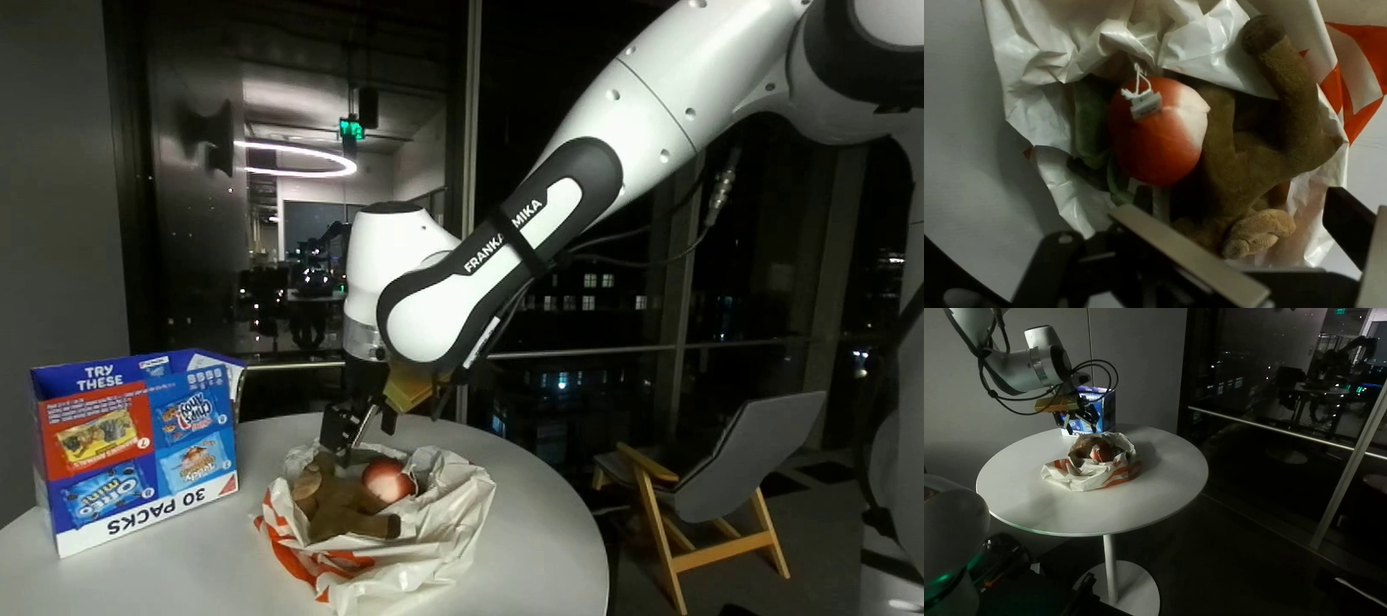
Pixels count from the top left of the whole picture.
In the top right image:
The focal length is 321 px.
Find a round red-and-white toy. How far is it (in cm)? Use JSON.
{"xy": [1155, 142], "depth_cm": 21.1}
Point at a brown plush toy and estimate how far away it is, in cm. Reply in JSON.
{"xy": [1243, 172], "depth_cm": 22.9}
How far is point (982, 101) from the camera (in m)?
0.349
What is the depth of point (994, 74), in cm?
32.8
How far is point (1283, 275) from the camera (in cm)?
9.3
